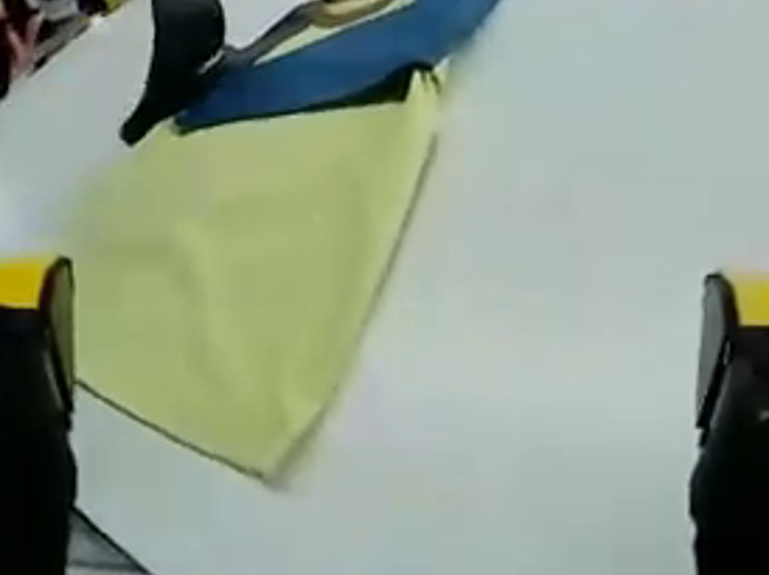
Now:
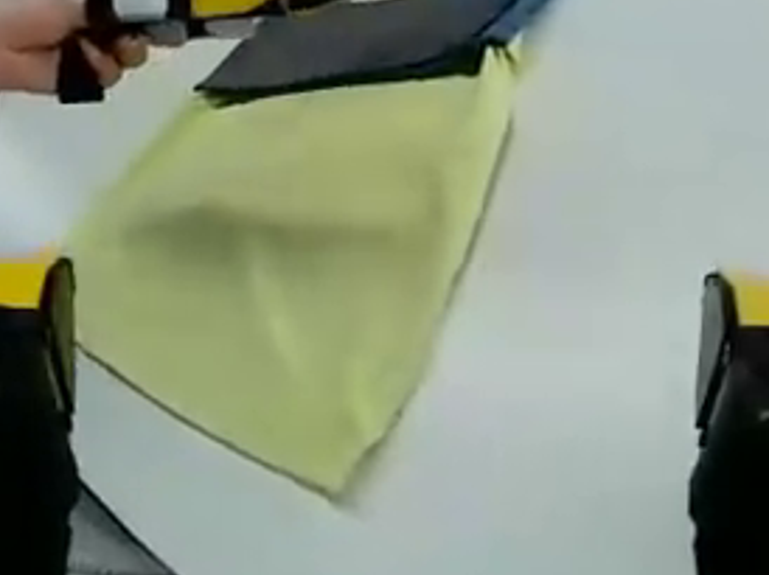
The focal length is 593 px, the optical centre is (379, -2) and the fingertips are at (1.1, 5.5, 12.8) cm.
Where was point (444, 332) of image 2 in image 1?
[369, 332]
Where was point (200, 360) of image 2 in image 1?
[149, 364]
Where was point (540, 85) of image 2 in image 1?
[467, 108]
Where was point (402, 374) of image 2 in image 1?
[329, 370]
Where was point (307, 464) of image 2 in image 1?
[241, 451]
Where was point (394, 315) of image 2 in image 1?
[323, 318]
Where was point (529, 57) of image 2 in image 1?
[455, 81]
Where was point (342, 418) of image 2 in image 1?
[274, 410]
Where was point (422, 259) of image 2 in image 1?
[349, 267]
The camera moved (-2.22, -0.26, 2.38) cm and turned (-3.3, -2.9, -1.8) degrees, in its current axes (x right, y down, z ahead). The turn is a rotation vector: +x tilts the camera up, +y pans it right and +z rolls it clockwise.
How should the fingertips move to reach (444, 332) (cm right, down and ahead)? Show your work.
In image 1: (369, 332)
Lens distortion: too large to triangulate
Depth ≈ 19.0 cm
Right of the camera ≈ 2.4 cm
Down from the camera ≈ 12.1 cm
From the fingertips = (right, down, depth) - fingertips = (2.4, 12.1, 19.0) - (1.1, 5.5, 12.8) = (1.3, 6.6, 6.2) cm
Between the fingers? no
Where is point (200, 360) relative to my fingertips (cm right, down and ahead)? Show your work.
In image 1: (149, 364)
Lens distortion: too large to triangulate
Depth ≈ 22.9 cm
Right of the camera ≈ -8.3 cm
Down from the camera ≈ 16.8 cm
From the fingertips = (right, down, depth) - fingertips = (-8.3, 16.8, 22.9) - (1.1, 5.5, 12.8) = (-9.4, 11.3, 10.1) cm
Between the fingers? no
